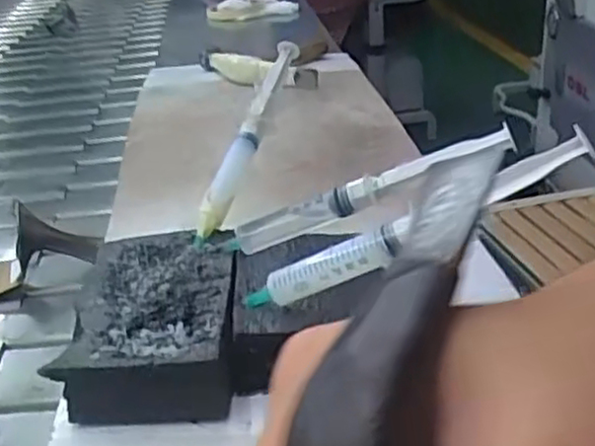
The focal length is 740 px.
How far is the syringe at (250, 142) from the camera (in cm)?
47.1
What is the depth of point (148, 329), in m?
0.374
